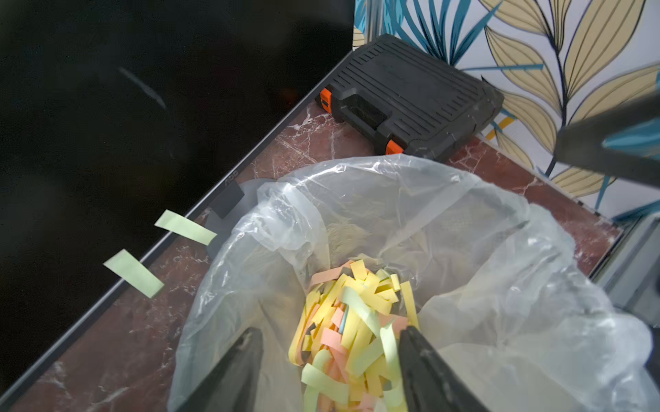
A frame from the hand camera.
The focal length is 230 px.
- please estimate depth for the spot at pixel (343, 103)
No need to be exact.
- 0.54 metres
- Estimate depth: the spot at pixel (178, 273). No need to be exact.
- 0.43 metres
- Is the camera more than 0.1 metres away from the bag-lined bin at (464, 250)? If it isn't there, say missing.
- Yes
- Can the camera see the black ribbed case right now?
- Yes
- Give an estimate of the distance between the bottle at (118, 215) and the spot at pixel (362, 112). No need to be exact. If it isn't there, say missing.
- missing
